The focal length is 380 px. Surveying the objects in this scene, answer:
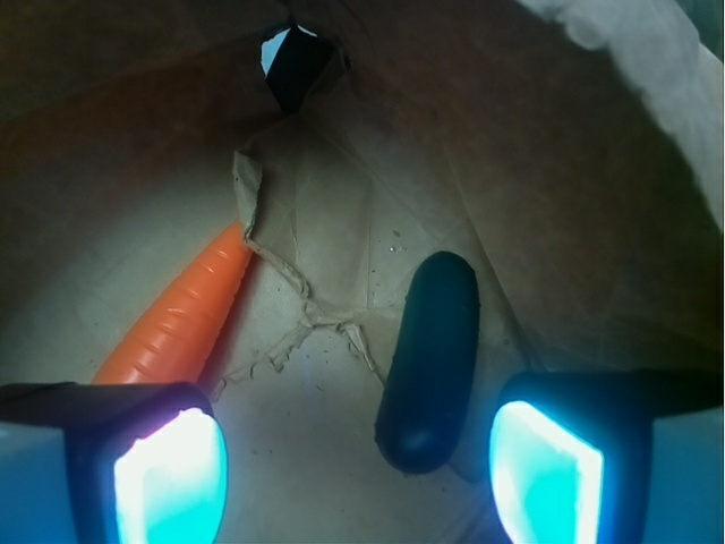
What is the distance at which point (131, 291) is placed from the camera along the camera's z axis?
0.422ft

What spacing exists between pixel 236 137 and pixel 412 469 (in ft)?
0.403

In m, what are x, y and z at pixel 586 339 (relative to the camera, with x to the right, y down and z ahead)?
(0.054, 0.014, 0.081)

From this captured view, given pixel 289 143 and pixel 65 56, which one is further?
pixel 289 143

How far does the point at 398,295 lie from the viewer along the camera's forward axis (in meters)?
0.135

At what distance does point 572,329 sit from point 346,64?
4.00 inches

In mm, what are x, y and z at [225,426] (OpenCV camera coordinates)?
(-40, 50, 124)

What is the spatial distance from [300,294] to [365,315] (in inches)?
0.96

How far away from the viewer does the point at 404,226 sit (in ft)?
0.453

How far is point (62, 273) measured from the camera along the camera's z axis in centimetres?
12.5

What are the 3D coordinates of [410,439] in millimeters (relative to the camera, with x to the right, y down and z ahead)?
(17, 42, 96)

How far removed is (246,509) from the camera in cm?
11.9

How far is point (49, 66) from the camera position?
0.078 meters

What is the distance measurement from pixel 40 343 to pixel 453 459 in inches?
5.86

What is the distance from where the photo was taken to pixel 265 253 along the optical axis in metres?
0.119

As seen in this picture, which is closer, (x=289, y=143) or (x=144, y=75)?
(x=144, y=75)

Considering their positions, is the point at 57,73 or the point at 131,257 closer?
the point at 57,73

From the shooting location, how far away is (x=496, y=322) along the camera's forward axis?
0.427 ft

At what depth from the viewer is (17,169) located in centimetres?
10.5

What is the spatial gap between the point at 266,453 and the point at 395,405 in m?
0.052

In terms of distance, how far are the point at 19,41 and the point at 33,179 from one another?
56 millimetres
